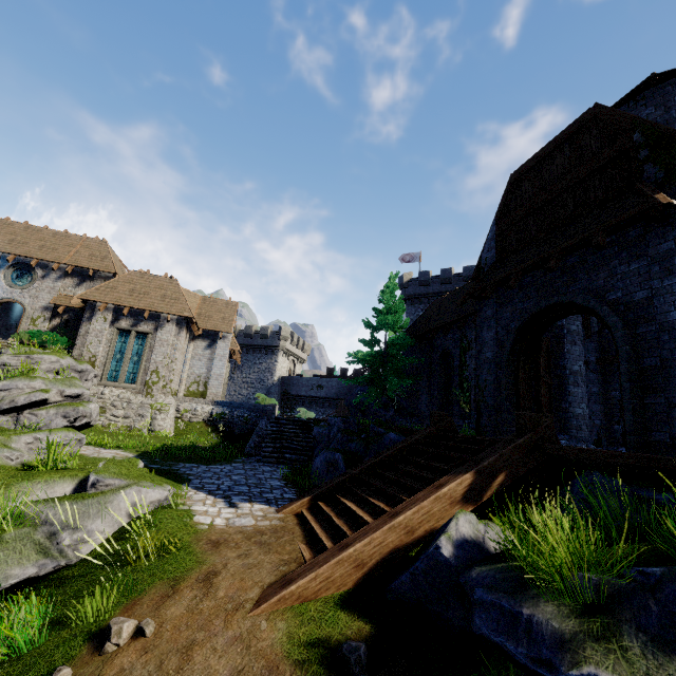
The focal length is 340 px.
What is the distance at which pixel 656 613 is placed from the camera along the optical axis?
8.79 feet

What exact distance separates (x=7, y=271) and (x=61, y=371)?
12.2 m

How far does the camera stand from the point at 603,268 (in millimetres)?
8164

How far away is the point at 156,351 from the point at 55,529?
18041mm

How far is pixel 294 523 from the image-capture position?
6.93m

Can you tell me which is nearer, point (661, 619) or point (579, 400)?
point (661, 619)

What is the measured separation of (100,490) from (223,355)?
65.1ft

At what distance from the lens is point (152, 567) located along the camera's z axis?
5.21 meters

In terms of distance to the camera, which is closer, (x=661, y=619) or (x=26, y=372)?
(x=661, y=619)

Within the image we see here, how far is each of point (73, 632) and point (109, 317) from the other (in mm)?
21589

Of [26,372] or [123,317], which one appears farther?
[123,317]

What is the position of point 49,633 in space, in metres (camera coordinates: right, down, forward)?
(-3.72, 3.80, 4.36)

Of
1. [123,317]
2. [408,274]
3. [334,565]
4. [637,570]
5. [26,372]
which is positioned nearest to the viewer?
[637,570]

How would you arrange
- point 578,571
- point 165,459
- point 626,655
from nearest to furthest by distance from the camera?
1. point 626,655
2. point 578,571
3. point 165,459

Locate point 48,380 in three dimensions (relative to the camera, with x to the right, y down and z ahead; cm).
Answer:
(-1297, 191, 1512)

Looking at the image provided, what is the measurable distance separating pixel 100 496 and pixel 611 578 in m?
7.93

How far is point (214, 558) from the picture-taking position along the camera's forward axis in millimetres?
5391

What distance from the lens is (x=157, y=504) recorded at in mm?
7117

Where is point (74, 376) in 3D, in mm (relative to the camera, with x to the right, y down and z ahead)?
(-13169, 1927, 16891)

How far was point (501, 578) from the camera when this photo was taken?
3.52m

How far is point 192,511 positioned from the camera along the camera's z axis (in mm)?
6980

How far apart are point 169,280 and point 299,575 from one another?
24.6 m

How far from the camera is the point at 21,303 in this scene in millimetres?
23172
